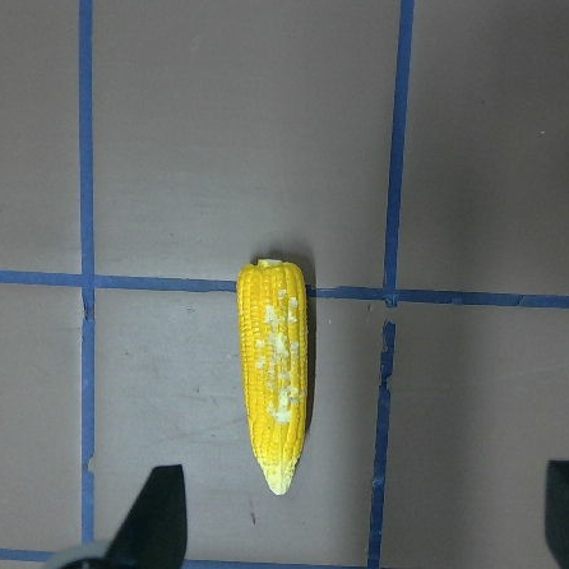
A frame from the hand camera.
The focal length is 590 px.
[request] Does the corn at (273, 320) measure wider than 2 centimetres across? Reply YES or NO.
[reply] YES
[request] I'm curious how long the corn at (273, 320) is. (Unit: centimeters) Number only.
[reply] 18.2
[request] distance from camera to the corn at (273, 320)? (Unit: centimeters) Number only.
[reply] 42.0
